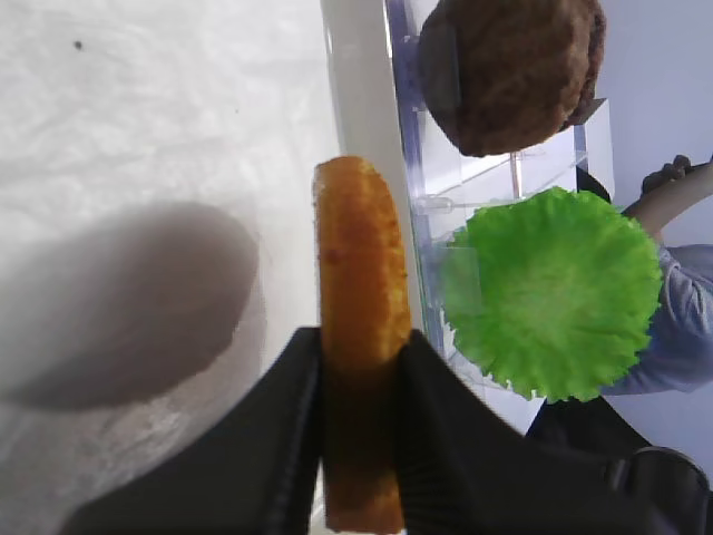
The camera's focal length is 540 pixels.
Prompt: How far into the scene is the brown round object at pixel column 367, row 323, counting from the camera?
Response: Maybe 10.2cm.

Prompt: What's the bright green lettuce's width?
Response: Just about 11.4cm.

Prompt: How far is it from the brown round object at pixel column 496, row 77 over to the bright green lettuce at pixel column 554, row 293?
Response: Somewhere around 12.4cm.

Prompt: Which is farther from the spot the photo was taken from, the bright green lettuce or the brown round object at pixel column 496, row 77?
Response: It would be the bright green lettuce.

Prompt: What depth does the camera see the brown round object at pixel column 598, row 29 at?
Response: Approximately 25.3cm.

